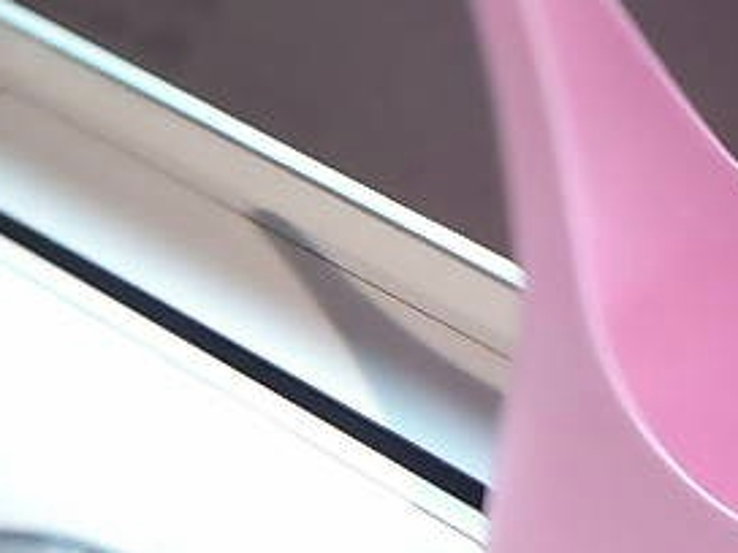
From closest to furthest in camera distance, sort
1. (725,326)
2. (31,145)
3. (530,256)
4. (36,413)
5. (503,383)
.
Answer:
1. (530,256)
2. (725,326)
3. (36,413)
4. (503,383)
5. (31,145)

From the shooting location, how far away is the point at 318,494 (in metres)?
0.50

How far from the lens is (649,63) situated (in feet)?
1.12

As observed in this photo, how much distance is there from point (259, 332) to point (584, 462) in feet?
0.85

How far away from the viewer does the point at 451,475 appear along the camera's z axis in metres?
0.52

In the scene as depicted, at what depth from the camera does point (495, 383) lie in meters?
0.57

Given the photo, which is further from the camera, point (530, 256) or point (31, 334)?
point (31, 334)

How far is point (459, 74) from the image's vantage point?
0.56 meters

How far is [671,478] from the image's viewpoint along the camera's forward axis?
29.2 cm

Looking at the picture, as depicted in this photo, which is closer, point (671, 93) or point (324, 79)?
point (671, 93)

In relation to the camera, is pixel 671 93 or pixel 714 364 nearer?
pixel 671 93

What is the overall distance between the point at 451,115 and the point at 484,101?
0.02 m

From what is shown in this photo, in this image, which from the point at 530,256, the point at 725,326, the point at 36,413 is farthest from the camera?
the point at 36,413

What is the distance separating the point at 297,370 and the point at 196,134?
16.9 cm

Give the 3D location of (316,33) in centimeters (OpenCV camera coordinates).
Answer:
(-2.5, -11.5, 58.6)

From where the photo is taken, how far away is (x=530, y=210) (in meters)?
0.34

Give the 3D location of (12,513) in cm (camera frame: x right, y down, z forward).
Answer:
(-13.3, 8.9, 45.7)

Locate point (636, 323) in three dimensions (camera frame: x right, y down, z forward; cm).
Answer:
(8.1, 1.5, 37.8)

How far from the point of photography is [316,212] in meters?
0.62

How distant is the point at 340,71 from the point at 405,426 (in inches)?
6.94

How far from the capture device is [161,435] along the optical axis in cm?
50.0

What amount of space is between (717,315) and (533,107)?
99 millimetres
